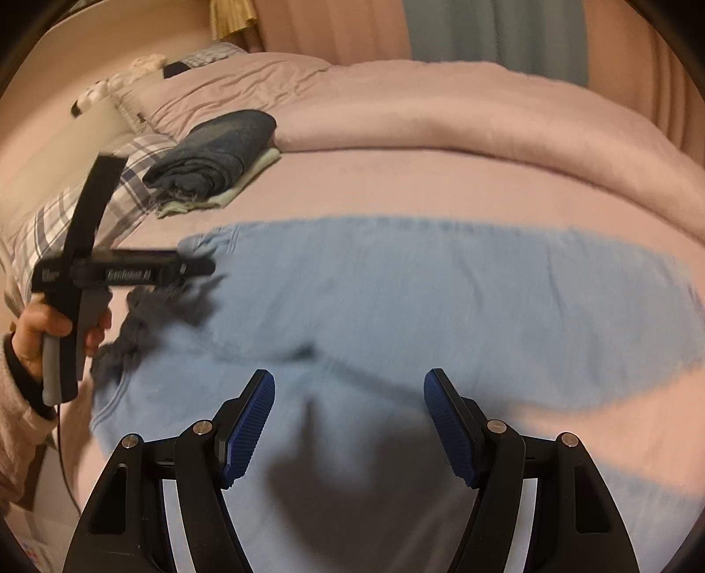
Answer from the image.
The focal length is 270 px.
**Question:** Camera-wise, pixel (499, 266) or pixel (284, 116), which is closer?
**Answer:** pixel (499, 266)

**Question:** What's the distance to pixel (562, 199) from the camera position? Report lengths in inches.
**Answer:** 9.8

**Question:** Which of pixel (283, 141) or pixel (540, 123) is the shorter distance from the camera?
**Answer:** pixel (540, 123)

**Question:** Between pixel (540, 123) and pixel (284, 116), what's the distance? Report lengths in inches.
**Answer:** 18.8

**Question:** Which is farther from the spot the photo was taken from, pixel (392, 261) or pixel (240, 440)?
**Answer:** pixel (392, 261)

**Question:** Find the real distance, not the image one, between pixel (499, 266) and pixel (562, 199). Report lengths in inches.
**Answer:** 7.1

